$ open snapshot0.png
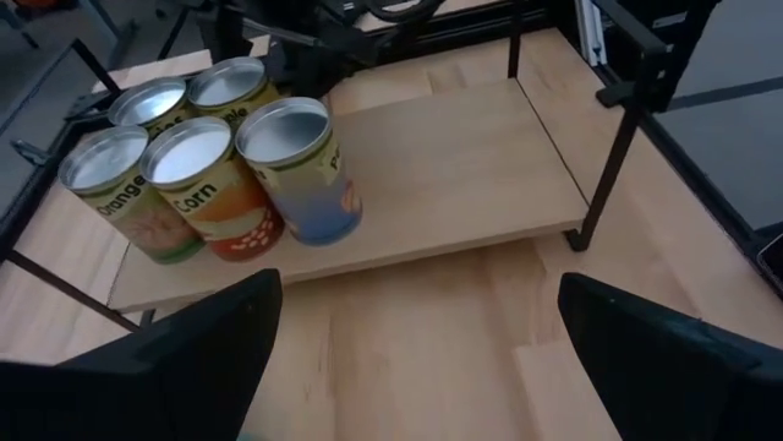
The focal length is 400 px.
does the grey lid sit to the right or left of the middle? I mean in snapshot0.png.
left

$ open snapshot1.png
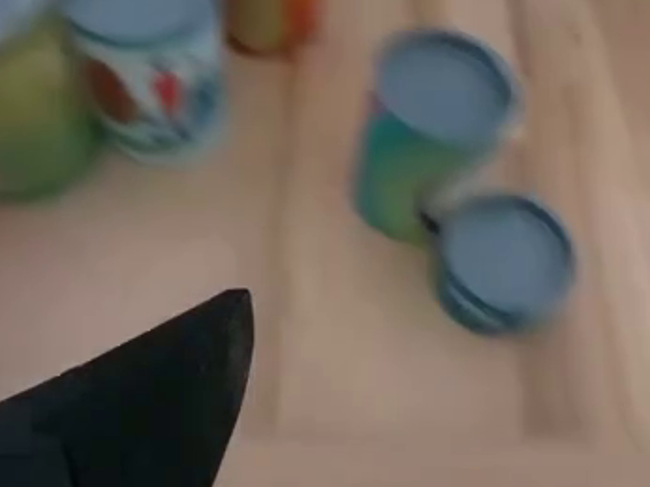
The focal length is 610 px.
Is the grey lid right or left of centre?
right

